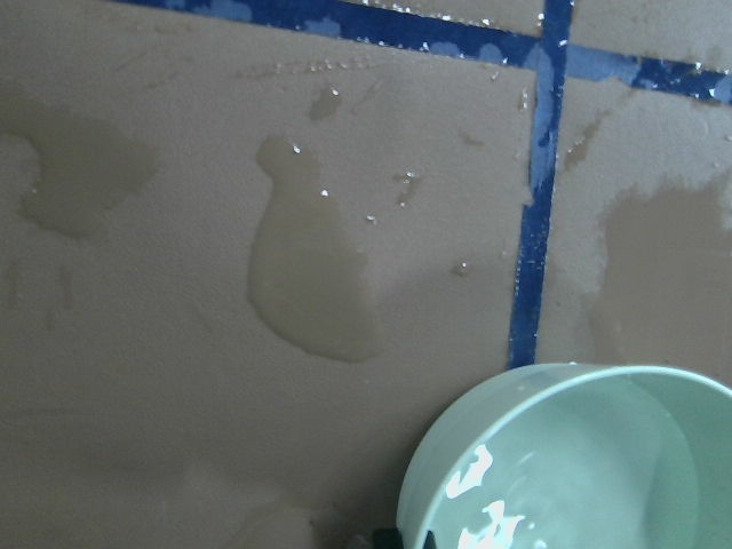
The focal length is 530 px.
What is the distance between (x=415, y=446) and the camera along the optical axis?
16.9 cm

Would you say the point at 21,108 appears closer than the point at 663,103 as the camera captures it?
Yes

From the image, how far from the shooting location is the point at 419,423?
16.8 cm

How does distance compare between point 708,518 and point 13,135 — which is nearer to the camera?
point 13,135

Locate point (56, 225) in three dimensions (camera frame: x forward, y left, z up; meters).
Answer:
(0.135, 0.079, 0.013)

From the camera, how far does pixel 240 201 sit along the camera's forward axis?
5.75 inches

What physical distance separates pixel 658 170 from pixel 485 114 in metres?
0.066

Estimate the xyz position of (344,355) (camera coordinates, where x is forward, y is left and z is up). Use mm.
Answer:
(159, 6, -23)

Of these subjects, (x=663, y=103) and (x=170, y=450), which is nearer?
(x=170, y=450)

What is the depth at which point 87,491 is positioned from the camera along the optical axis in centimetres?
14.5

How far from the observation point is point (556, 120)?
0.548 feet

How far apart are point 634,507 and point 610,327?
0.200 feet

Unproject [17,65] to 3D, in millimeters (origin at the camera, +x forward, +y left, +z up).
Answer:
(129, 85, 52)

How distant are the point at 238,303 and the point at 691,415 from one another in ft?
0.461

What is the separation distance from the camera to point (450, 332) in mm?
167

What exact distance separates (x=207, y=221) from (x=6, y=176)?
4.9cm

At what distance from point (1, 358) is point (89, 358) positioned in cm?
2.1

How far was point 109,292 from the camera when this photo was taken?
5.53 inches

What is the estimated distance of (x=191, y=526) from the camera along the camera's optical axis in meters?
0.154

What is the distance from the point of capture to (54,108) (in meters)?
0.132

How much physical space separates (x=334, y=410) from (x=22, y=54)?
124 mm
